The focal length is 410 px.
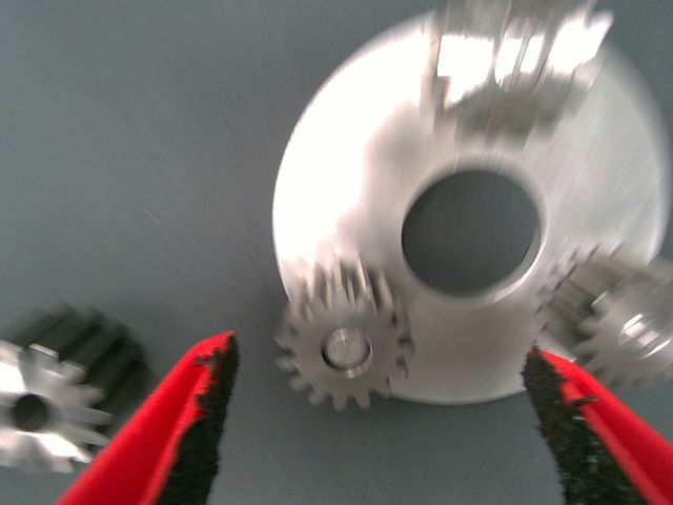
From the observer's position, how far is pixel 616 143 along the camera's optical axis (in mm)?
138

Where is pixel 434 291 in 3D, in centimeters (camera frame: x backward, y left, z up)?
(-15.5, -3.4, -1.3)

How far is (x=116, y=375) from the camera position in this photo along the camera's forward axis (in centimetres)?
14.1

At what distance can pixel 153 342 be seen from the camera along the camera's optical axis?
16.0cm

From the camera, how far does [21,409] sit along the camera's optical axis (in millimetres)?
136

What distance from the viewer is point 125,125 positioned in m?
0.14

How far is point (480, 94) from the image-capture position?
0.348 feet

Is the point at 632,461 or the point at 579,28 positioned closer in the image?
the point at 632,461

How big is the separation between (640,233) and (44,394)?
0.21m

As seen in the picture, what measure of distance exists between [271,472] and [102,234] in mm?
125

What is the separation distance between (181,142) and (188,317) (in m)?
0.07

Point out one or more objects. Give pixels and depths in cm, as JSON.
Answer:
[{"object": "smaller gear", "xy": [342, 348], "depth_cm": 12.2}]

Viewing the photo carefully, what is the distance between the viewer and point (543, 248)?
0.15 meters

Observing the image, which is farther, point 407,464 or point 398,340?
point 407,464

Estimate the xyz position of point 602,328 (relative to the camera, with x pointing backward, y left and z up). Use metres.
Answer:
(-0.128, -0.081, -0.022)

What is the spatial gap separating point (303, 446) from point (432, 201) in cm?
11.9

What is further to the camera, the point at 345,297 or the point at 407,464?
the point at 407,464

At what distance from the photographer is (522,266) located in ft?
0.51
